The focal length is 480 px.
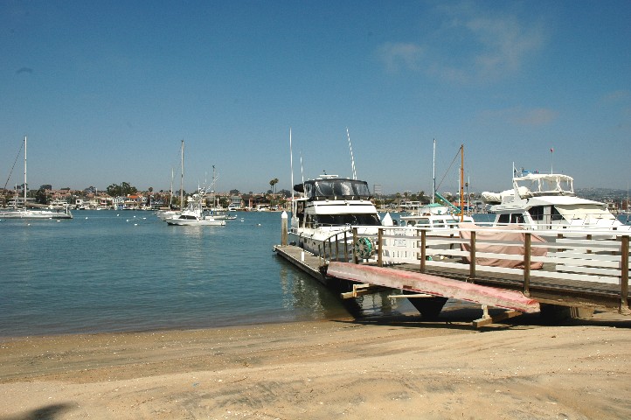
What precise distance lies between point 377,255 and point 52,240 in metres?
48.0

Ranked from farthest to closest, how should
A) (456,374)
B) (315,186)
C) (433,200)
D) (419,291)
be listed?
(433,200) > (315,186) > (419,291) > (456,374)

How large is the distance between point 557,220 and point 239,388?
56.4 feet

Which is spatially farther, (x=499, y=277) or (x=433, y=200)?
(x=433, y=200)

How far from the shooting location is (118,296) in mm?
19234

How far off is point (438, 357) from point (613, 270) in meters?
4.14

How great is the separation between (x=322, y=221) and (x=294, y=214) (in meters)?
7.22

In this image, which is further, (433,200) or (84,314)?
(433,200)

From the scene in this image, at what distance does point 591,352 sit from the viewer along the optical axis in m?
7.24

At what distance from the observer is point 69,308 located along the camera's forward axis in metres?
16.7

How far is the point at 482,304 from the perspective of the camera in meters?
9.68

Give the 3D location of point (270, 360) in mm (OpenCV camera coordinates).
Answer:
(-852, 2852, 9016)

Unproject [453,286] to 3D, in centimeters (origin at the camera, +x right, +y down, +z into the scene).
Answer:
(295, 164, 1022)

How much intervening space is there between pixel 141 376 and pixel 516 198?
62.2 ft

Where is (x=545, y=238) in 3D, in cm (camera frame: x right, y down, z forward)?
(768, 95, 1588)

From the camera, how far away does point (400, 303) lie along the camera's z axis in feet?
54.7

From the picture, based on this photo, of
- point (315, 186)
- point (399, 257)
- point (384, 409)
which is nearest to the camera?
point (384, 409)

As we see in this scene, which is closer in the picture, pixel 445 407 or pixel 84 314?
pixel 445 407

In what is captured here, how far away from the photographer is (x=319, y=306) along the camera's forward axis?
54.8 feet

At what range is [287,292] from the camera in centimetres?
1997

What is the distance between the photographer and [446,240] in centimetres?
1181

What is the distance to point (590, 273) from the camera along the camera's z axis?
9.59 m

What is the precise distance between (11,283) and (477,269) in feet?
69.6
